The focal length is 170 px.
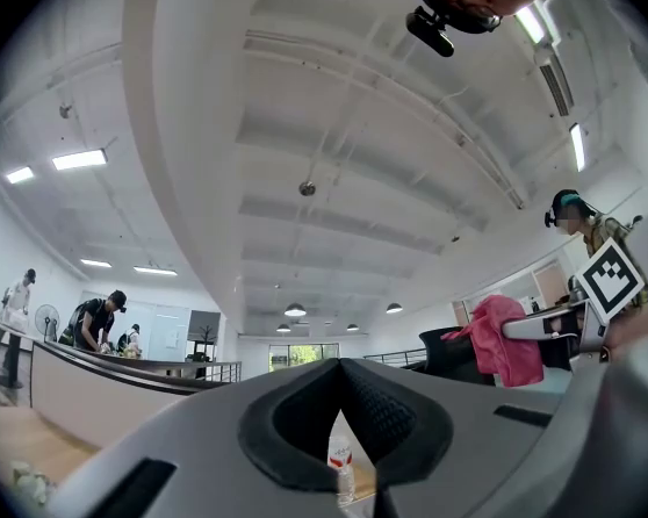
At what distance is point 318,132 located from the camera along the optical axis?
2117 millimetres

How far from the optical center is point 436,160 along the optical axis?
234.3cm

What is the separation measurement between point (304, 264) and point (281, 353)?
3210mm

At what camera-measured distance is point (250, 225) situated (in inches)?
138.51

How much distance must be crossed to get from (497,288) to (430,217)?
3.412 m

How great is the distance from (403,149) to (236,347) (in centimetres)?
670.2

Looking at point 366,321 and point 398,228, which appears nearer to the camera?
point 398,228

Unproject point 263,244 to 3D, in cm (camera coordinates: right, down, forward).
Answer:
(-143.1, -35.0, 404.6)

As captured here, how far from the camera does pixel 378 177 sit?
2617 mm

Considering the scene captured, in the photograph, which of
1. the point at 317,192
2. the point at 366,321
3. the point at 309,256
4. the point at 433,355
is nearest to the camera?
the point at 433,355

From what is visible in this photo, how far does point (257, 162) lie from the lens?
8.052 ft

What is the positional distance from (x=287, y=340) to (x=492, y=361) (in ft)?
20.326

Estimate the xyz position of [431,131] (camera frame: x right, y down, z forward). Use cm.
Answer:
(145.7, -182.9, 193.4)

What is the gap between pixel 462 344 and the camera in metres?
0.565

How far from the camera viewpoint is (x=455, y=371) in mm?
514

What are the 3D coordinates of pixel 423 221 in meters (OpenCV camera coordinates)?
(2.261, -0.905, 3.646)

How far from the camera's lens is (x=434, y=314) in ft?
14.612

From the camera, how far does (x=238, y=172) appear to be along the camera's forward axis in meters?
2.490

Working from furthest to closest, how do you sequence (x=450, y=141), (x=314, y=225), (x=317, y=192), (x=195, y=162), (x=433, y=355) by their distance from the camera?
(x=314, y=225)
(x=317, y=192)
(x=450, y=141)
(x=195, y=162)
(x=433, y=355)

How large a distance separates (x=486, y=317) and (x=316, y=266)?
451.2 centimetres

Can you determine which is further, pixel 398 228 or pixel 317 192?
pixel 398 228

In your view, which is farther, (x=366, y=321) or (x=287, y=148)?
(x=366, y=321)

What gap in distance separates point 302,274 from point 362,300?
2.866 m
